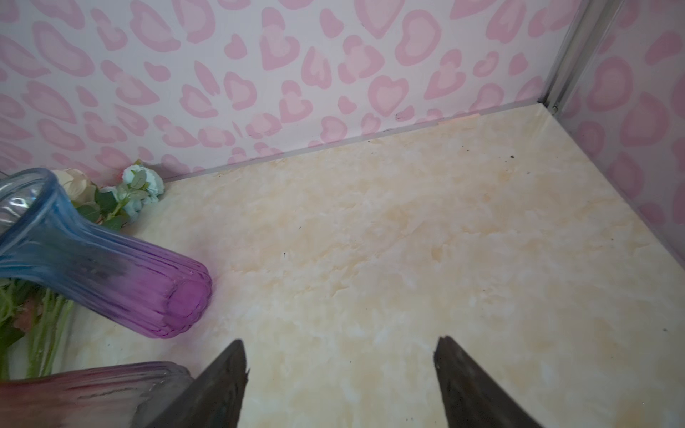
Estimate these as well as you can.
Seen from the camera, the spot at pixel 248,359 lies at a depth of 30.3 centimeters.
In this image, the depth of the spot at pixel 95,338 is roughly 36.9 centimeters.
The estimated depth of the spot at pixel 155,250 from the camera is 29.7 centimeters.
Looking at the spot at pixel 147,148 and the spot at pixel 249,253, the camera sits closer to the spot at pixel 249,253.
The range from the camera to the spot at pixel 307,179 is 45.2 centimeters.
In camera coordinates, the spot at pixel 135,34 has a depth of 36.3 centimeters.
